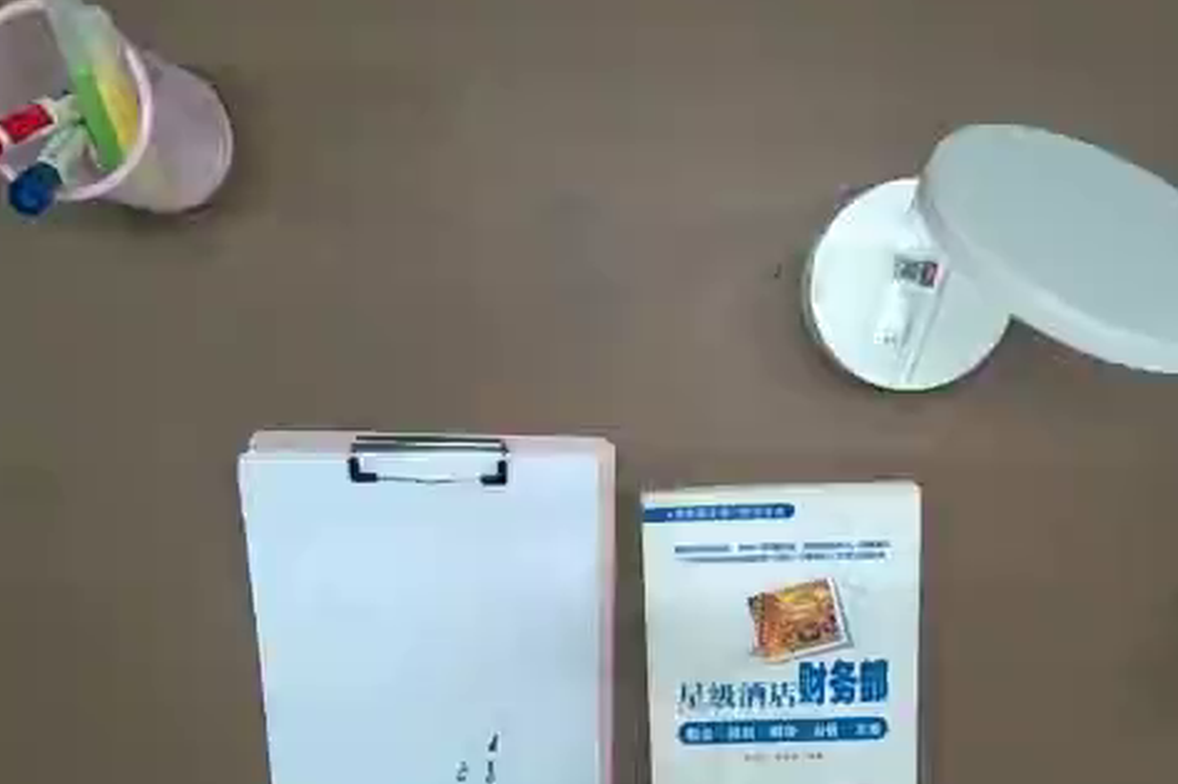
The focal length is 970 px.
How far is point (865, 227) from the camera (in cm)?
53.1
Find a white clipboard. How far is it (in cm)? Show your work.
Pixel: (429, 571)
Endpoints: (260, 660), (609, 664)
Size in the image = sqrt((609 - 260)**2 + (664 - 660)**2) = 349 px
True size ~ 22.2 cm
Distance = focal length * true size / size in the image = 970 * 22.2 / 349 = 61.7 cm
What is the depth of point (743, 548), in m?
0.589
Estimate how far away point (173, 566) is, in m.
0.601
